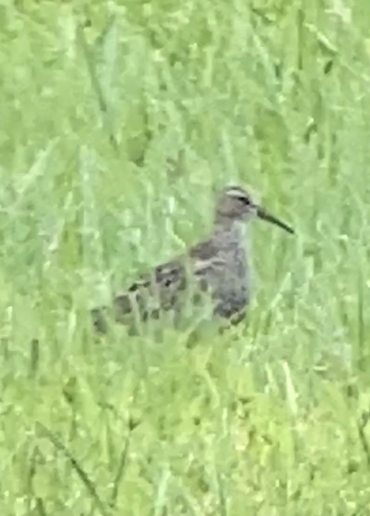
Across, is the bird bigger than 1.2 inches? (Y/N) -> Y
